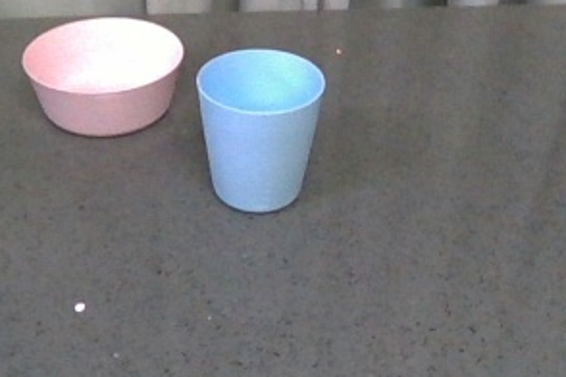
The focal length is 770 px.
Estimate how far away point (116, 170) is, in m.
0.529
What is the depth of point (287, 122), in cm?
44.3
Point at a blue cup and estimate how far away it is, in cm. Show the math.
Location: (258, 93)
Opposite edges: (260, 50), (260, 212)
Apparent size = 212 − 50 = 162 px
True size ≈ 10.5 cm
Depth = focal length × true size ÷ apparent size = 770 × 10.5 ÷ 162 = 49.9 cm
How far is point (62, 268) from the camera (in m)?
0.448
